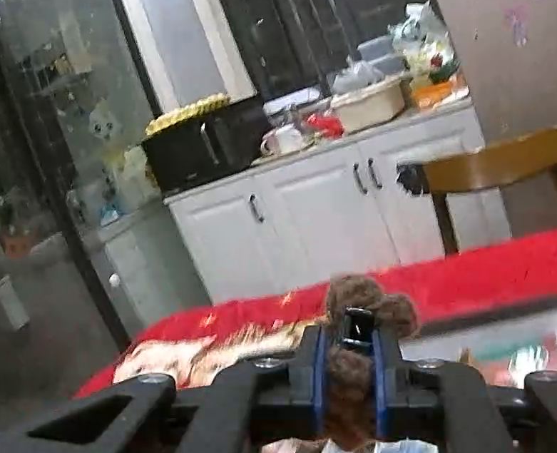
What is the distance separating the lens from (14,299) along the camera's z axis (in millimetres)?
1698

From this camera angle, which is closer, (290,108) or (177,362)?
(177,362)

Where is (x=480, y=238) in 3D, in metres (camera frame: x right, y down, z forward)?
(0.699, 0.044, 1.760)

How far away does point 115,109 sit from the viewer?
7.628ft

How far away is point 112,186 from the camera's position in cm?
223.8

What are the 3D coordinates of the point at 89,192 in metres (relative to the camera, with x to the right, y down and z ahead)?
(-0.787, -0.134, 2.112)

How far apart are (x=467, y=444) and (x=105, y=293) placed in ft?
6.948

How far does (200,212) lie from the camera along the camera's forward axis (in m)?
2.230

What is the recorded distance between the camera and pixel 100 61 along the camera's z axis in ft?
7.509

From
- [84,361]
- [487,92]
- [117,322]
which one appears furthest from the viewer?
[117,322]

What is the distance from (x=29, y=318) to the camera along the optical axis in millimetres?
1740

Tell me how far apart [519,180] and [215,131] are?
4.329 ft

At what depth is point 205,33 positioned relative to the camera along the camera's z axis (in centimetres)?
237.6

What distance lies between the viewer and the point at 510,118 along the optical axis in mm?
1284

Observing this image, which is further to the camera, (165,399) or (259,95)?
(259,95)

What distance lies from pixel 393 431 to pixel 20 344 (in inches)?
73.94

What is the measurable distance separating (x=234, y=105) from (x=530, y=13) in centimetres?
127.9

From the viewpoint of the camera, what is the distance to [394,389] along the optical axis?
94 mm

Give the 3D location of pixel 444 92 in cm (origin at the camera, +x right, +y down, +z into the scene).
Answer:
(58.7, -48.1, 179.5)

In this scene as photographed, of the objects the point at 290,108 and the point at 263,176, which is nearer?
the point at 263,176

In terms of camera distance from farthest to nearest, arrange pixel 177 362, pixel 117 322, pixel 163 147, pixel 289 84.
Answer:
pixel 289 84 → pixel 163 147 → pixel 117 322 → pixel 177 362

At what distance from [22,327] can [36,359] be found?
12.6 cm

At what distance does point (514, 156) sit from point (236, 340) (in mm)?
714
